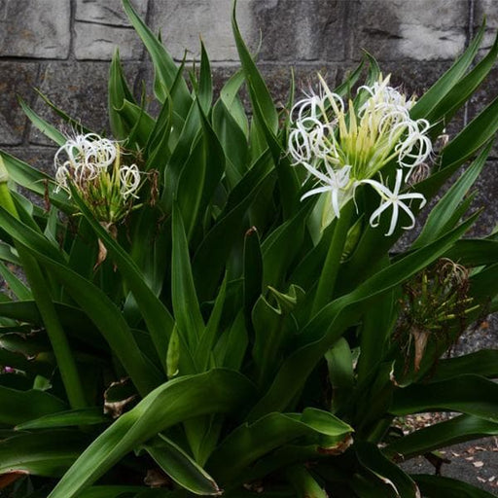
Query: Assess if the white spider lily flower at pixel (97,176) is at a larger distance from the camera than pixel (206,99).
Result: nope
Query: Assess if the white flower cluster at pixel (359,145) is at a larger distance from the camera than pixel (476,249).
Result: nope
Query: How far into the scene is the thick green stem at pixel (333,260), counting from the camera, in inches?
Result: 99.2 inches
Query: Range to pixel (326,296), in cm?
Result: 258.5 centimeters
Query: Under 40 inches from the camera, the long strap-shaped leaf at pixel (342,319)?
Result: nope
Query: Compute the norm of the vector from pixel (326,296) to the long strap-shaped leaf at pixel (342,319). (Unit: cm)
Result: 14.7 centimeters
